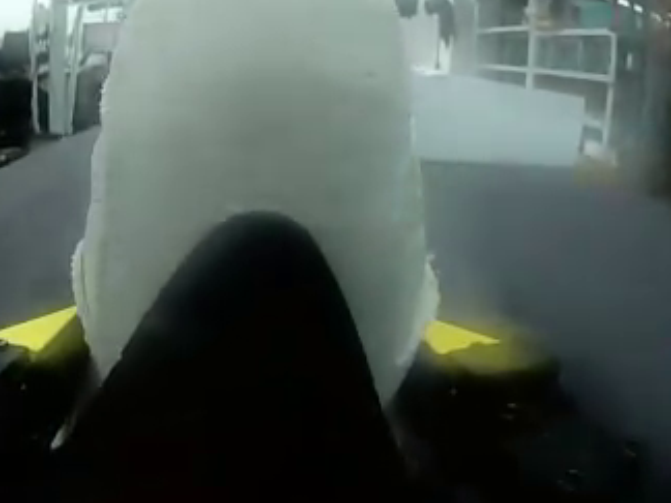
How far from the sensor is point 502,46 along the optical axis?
14.027 ft

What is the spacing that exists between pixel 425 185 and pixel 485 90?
0.18m

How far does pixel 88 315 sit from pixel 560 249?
276mm

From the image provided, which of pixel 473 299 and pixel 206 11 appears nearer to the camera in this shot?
pixel 206 11

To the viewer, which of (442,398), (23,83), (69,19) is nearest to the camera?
(442,398)

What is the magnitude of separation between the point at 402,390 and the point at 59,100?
2305 millimetres

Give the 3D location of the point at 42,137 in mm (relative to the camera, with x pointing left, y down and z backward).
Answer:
(1386, -500, -1690)

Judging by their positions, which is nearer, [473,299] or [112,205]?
[112,205]

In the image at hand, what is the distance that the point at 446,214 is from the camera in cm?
31.7

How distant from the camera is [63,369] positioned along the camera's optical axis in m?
0.08

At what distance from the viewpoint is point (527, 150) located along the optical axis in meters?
0.52

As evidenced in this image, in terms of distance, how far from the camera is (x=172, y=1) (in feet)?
0.18

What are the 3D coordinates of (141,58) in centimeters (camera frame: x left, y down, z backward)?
(2.9, -2.9, -5.7)

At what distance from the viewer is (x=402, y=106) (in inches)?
2.70

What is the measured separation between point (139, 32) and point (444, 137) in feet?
1.54

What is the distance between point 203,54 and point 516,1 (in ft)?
17.85

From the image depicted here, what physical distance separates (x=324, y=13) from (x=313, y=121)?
17 mm

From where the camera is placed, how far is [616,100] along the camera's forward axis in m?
2.82

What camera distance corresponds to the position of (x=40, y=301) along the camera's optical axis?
0.489 feet

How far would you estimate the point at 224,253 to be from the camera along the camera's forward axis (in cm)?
6.4

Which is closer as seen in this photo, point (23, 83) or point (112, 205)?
point (112, 205)

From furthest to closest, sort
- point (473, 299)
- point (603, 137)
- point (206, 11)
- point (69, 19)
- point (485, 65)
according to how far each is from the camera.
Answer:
point (485, 65), point (603, 137), point (69, 19), point (473, 299), point (206, 11)

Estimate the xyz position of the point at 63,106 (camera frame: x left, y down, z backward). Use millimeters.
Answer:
(1356, -693, -1793)
